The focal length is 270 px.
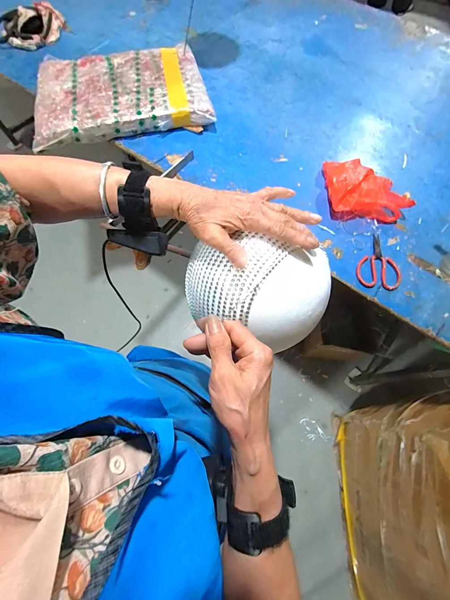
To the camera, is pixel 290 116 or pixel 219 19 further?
pixel 219 19

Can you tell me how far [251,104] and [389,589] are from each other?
1481 millimetres

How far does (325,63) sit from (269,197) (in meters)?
1.065

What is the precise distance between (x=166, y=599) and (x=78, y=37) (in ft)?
5.458

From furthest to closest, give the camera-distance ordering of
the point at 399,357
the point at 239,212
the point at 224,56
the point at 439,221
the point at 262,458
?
the point at 399,357 → the point at 224,56 → the point at 439,221 → the point at 239,212 → the point at 262,458

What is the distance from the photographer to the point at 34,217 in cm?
30.6

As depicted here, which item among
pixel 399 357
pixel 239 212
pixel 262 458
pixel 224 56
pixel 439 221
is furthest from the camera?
pixel 399 357

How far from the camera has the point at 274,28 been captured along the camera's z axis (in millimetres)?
1128

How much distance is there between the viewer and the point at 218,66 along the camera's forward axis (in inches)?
40.48

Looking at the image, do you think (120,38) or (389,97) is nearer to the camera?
(389,97)

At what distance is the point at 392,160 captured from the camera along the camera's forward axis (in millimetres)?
840

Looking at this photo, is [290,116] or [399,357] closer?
[290,116]

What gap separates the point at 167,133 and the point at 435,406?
1.152 m

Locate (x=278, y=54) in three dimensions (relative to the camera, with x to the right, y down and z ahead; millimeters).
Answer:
(205, -947, 1051)

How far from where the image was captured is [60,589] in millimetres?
132

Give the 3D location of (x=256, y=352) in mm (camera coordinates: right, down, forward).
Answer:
(28, 46, 239)

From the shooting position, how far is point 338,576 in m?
1.053

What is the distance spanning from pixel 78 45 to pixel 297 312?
146.2cm

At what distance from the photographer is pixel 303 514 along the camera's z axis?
1139 mm

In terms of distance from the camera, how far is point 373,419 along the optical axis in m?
0.931

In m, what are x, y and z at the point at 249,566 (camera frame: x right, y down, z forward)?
(0.020, 0.219, 0.223)

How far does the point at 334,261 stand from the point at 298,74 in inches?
30.99

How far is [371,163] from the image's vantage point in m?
0.838
